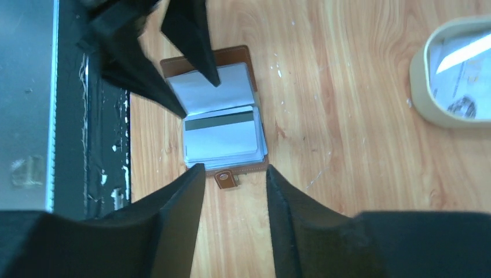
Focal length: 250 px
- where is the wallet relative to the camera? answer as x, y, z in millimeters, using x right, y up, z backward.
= -22, -2, -297
